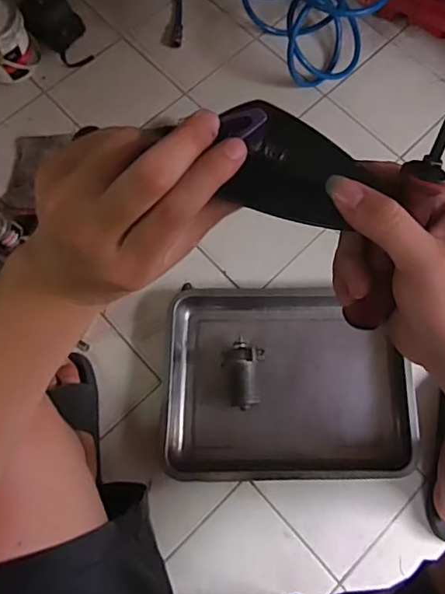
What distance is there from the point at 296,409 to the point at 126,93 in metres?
0.70

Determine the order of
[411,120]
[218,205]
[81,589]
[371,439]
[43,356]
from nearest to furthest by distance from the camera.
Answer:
1. [218,205]
2. [43,356]
3. [81,589]
4. [371,439]
5. [411,120]

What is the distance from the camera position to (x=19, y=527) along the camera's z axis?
39.4 centimetres

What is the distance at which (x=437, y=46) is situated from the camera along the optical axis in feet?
3.28

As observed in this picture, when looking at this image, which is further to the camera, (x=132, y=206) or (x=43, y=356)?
(x=43, y=356)

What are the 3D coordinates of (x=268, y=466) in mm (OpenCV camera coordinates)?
(76, 257, 854)

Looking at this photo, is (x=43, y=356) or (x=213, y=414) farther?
(x=213, y=414)

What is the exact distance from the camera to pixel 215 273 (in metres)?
0.94

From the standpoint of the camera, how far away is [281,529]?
2.745ft

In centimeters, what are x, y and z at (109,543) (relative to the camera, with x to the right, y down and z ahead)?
(-8.7, 19.5, 46.4)

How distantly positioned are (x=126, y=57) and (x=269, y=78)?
29.9 cm

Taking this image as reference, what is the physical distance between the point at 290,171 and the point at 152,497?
67.7 cm

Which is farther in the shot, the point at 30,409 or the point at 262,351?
the point at 262,351

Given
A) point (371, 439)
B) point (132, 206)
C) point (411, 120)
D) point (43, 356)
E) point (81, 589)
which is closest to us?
point (132, 206)

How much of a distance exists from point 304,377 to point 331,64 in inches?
24.44

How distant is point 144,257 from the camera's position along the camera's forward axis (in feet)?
0.83

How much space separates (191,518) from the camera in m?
0.84

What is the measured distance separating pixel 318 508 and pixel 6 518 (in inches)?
22.00

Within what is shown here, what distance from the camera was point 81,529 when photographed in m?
0.44

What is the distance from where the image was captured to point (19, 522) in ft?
1.29

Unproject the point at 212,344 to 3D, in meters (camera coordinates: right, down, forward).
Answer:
(-0.012, 0.074, 0.896)

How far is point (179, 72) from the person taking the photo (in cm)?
105.0

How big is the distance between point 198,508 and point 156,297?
1.108 ft
